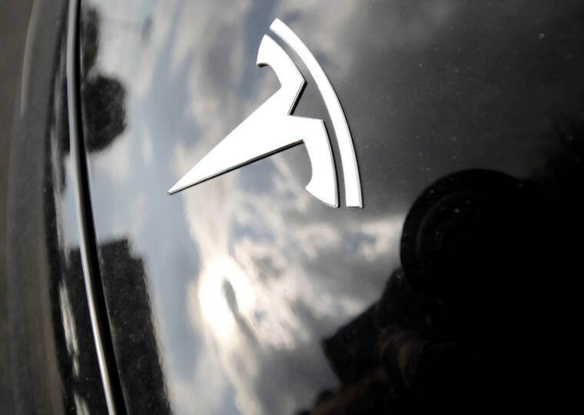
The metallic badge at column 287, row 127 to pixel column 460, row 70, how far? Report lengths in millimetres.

74

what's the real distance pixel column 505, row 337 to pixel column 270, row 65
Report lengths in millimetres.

148

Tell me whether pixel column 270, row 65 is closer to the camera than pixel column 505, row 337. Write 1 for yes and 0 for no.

0

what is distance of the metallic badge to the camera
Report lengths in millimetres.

324

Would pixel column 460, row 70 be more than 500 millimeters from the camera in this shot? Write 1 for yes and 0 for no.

0

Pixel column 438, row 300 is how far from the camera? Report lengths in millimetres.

291

